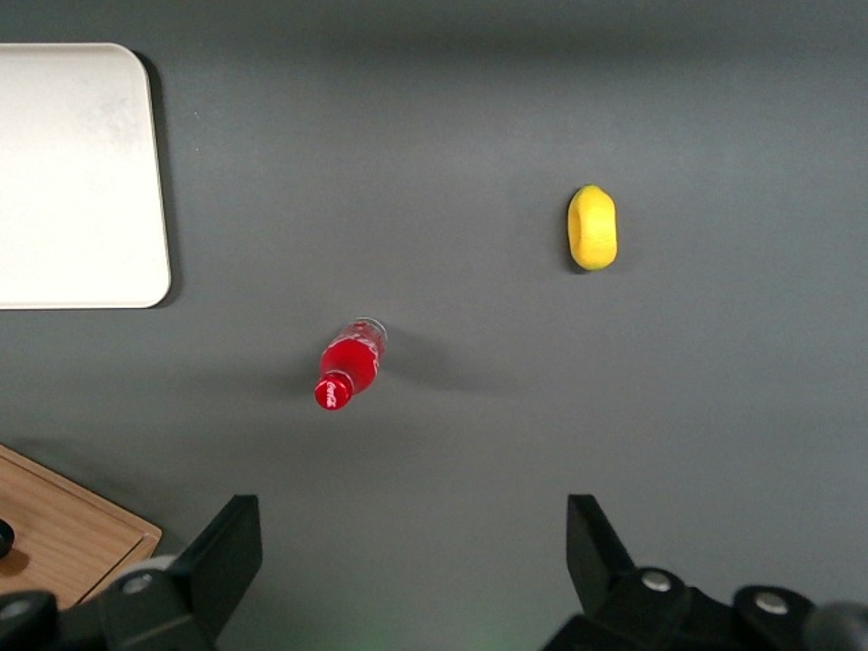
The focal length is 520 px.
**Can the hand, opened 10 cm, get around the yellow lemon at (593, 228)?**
yes

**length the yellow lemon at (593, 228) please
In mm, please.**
87 mm

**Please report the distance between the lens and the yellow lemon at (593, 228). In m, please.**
0.523 m

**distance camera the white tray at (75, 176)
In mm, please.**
556 mm

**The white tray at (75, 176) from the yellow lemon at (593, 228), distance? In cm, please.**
55.0 cm

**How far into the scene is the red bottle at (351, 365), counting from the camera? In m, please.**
0.450 m

